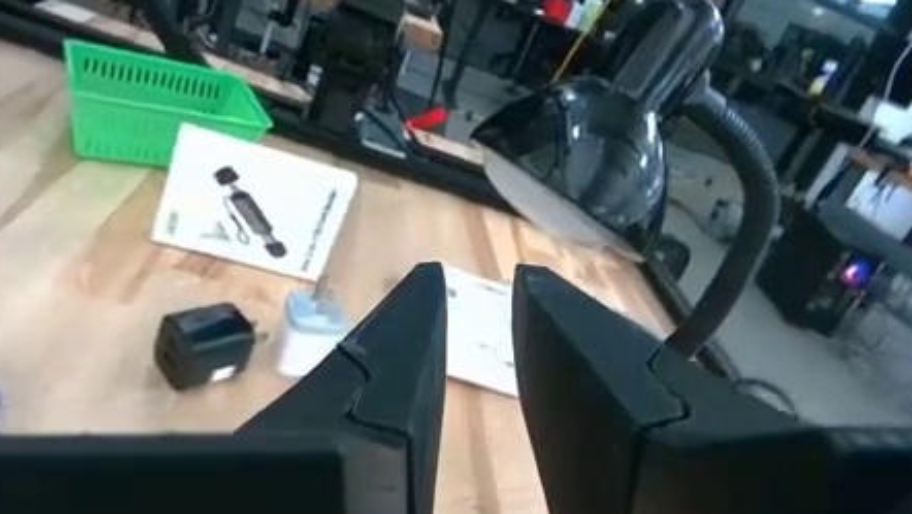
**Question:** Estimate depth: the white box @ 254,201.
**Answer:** I'd estimate 44.1 centimetres.

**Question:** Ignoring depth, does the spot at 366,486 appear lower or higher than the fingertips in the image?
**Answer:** In the image, the spot at 366,486 appears lower than the fingertips.

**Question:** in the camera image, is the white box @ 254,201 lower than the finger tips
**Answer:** No.

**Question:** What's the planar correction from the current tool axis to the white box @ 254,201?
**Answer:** Shift 12.4 centimetres to the left and 11.0 centimetres down.

